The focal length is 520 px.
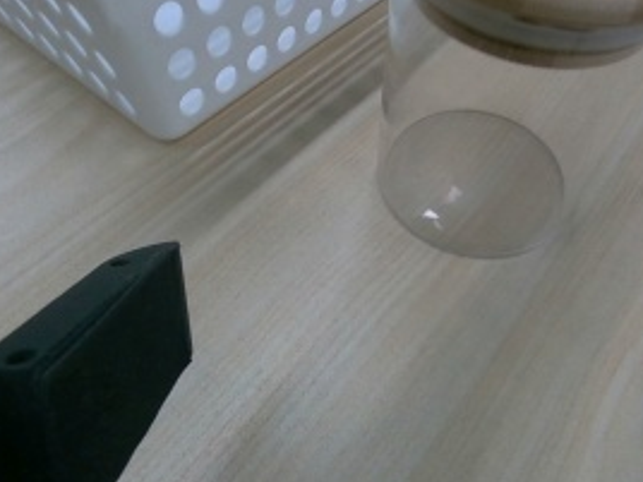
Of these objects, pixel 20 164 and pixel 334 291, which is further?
pixel 20 164

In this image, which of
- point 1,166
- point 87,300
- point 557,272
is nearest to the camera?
point 87,300

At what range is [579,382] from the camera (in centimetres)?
13.0

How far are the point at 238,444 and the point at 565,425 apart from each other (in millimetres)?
80

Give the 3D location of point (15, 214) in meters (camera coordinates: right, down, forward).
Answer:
(-0.091, -0.008, 0.166)

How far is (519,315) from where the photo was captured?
14.1 cm

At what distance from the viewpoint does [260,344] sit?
0.462 ft

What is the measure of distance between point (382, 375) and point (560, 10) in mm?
94

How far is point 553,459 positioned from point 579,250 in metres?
0.063

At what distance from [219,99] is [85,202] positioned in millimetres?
52

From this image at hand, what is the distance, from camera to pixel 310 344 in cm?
14.0

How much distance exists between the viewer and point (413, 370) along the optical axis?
13.5 centimetres

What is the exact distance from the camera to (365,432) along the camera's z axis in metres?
0.127

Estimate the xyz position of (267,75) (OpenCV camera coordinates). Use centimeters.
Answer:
(-1.9, -5.9, 18.7)

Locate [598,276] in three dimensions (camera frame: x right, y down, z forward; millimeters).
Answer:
(82, 11, 146)

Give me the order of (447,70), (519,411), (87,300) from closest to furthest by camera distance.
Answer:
(87,300) → (447,70) → (519,411)

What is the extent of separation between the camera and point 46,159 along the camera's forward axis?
177mm

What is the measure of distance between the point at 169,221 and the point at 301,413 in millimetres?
71

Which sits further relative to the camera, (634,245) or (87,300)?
(634,245)

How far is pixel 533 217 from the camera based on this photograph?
0.147 m

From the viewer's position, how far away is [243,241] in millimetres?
158

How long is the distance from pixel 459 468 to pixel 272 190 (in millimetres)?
97
